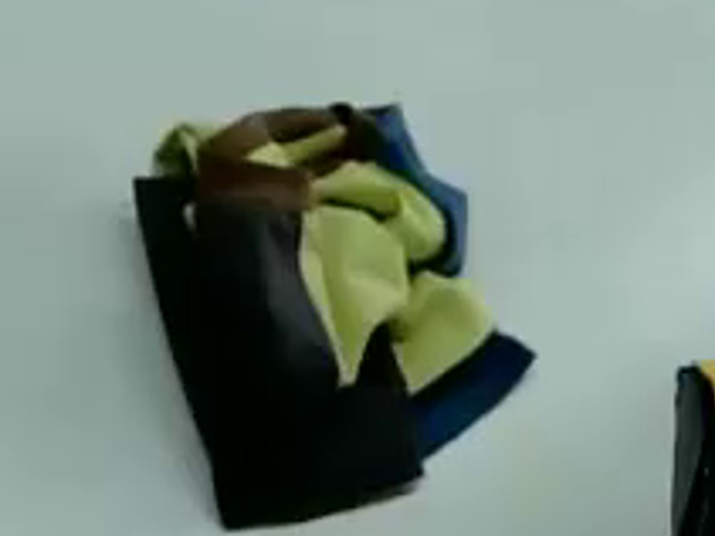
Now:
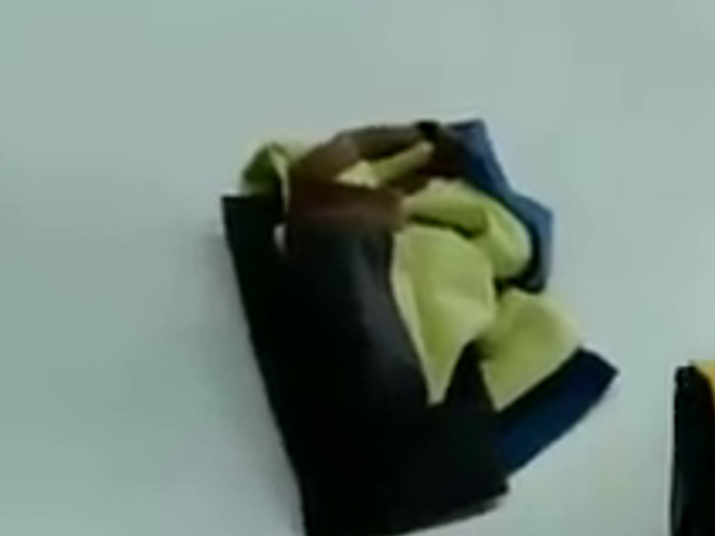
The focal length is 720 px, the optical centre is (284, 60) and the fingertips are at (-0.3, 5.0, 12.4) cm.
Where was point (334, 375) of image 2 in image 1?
[244, 357]
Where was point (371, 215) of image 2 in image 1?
[279, 196]
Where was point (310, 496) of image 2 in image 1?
[222, 479]
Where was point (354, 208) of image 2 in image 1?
[262, 189]
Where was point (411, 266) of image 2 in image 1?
[321, 247]
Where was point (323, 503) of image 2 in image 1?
[236, 486]
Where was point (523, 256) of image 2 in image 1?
[437, 239]
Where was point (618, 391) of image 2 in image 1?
[536, 376]
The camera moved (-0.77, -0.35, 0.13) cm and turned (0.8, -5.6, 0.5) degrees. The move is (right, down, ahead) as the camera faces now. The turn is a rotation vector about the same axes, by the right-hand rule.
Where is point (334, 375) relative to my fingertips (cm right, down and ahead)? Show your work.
Match in image 1: (244, 357)
Lens distortion: too large to triangulate
Depth by eye ≈ 25.3 cm
Right of the camera ≈ 1.9 cm
Down from the camera ≈ 11.9 cm
From the fingertips = (right, down, depth) − fingertips = (1.9, 11.9, 25.3) − (-0.3, 5.0, 12.4) = (2.2, 6.9, 12.9) cm
Would the fingertips close on that exact spot? no
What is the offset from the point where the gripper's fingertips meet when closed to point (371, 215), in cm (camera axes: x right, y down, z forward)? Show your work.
Match in image 1: (279, 196)
Lens distortion: small
Corrected for the turn = (279, 196) rotated by (-0.8, 5.6, -0.5) degrees = (351, 207)
Disparity in x = 351 − 371 = -20 px
Pixels from centre = 351 − 284 = 67 px
Depth = (focal length × move right − pixels from centre × move ahead) ÷ disparity = (720 × (-0.77) − 67 × 0.13) ÷ (-20) = (-554.4 − 8.71) ÷ (-20) = -563.11 ÷ (-20) = 28.2 cm
Right of the camera = (x − centre x) × depth ÷ focal length = (371 − 284) × 28.2 ÷ 720 = 3.4 cm
Down from the camera = (y − centre y) × depth ÷ focal length = (215 − 60) × 28.2 ÷ 720 = 6.1 cm
From the fingertips = (right, down, depth) − fingertips = (3.4, 6.1, 28.2) − (-0.3, 5.0, 12.4) = (3.7, 1.1, 15.8) cm
Would the fingertips close on that exact spot? no
